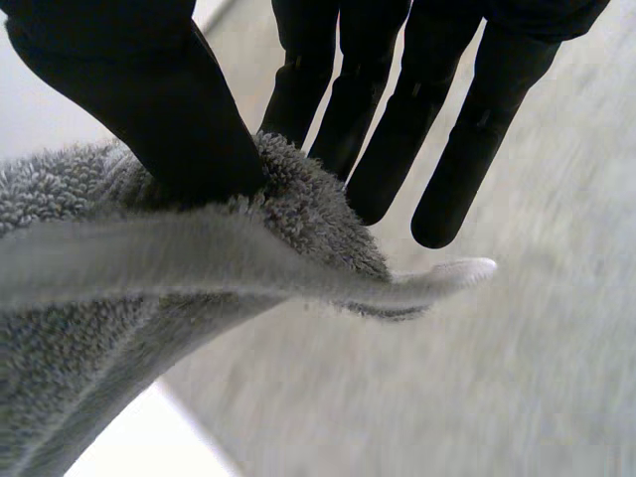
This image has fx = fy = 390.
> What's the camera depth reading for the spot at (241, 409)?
roughly 661 mm
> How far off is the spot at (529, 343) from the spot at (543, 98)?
roughly 402 mm
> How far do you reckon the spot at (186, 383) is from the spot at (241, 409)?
roughly 121 mm
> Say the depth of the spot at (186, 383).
roughly 706 mm
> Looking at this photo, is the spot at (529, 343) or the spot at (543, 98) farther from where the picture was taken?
the spot at (543, 98)
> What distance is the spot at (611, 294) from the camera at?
roughly 546 mm
